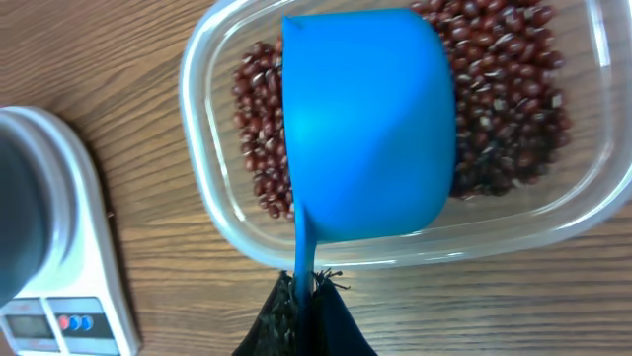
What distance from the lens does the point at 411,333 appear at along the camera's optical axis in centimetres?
19.1

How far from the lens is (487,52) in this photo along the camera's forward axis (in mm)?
127

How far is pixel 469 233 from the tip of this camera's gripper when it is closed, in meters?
0.059

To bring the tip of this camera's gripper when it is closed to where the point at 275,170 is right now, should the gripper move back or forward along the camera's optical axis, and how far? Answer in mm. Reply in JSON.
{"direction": "forward", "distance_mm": 60}

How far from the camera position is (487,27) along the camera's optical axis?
0.409 ft

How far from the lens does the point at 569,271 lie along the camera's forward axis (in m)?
0.160

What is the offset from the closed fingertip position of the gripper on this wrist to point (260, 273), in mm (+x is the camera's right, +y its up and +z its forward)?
(-37, -32, 127)

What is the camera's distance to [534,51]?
11.8cm

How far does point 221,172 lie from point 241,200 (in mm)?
16

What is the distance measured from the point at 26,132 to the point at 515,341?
34.6 cm

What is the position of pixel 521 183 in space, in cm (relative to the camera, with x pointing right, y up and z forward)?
(8.1, -0.3, 12.4)

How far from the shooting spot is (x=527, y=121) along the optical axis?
0.121 m

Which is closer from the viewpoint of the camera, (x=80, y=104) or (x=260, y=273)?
(x=260, y=273)

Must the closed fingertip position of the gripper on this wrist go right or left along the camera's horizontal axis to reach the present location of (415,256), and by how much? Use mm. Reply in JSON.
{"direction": "right", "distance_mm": 38}

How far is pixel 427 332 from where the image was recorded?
0.188 meters

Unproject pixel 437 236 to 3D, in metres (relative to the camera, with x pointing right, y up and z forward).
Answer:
(0.045, -0.022, 0.117)

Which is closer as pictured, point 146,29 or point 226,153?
point 226,153

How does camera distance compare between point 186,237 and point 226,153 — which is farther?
point 186,237

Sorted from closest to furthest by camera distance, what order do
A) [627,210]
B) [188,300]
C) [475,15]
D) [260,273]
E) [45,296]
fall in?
[475,15], [627,210], [260,273], [188,300], [45,296]

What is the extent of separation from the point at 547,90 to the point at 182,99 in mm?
144

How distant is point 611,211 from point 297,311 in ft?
0.315

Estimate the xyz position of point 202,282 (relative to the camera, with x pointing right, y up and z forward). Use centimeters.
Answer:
(-8.3, -7.9, 23.9)

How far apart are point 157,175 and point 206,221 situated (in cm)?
5.4

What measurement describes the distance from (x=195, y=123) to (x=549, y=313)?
0.657 ft

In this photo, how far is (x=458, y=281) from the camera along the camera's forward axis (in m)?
0.179

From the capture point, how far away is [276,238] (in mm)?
142

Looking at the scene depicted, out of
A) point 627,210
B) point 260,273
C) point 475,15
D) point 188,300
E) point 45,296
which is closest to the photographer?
point 475,15
